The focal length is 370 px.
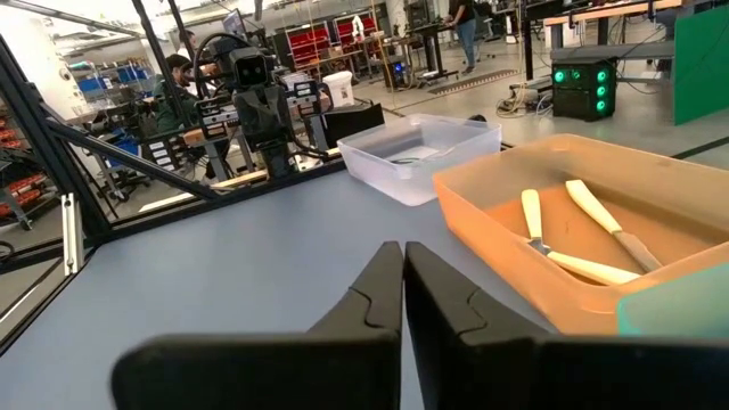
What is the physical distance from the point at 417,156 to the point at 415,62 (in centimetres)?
429.0

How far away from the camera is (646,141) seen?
2.496 meters

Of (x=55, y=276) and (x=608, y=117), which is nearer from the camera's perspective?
(x=55, y=276)

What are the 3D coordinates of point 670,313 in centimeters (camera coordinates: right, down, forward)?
(18.0, 6.4, 21.5)

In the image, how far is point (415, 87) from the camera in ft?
15.292

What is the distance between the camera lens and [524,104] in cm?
361.9

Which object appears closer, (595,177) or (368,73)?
(595,177)

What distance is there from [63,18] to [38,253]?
4.007m

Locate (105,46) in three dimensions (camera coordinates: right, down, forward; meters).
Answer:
(-2.581, -1.586, 3.675)

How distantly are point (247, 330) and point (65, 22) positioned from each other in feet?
14.955

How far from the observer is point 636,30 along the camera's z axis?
134.28 inches

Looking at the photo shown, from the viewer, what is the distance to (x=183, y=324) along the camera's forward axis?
40.0 centimetres

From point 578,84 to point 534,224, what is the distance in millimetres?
3279

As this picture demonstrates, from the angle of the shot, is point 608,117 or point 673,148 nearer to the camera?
point 673,148

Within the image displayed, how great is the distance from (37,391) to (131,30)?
4362 millimetres

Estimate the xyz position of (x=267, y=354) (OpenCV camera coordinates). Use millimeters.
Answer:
(-9, 14, 35)

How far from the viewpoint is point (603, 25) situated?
3348 millimetres

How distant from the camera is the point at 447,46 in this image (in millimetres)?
4666

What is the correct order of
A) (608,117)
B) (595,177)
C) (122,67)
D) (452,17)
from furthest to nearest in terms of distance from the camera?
1. (452,17)
2. (122,67)
3. (608,117)
4. (595,177)

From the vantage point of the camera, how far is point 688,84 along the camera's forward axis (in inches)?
99.59

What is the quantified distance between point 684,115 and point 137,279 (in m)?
3.437

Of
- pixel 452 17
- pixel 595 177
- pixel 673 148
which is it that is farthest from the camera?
pixel 452 17

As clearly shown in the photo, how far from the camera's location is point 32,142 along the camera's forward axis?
1.986 feet
